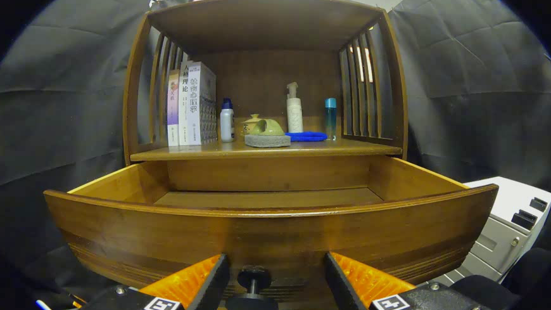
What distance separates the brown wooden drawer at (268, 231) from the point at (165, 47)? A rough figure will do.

My estimate is 59 cm.

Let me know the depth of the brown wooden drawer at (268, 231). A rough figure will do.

It's 13 cm away.

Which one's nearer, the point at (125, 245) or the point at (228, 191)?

The point at (125, 245).

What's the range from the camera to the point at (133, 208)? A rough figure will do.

Close to 13 cm.

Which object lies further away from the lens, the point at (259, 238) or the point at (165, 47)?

That's the point at (165, 47).

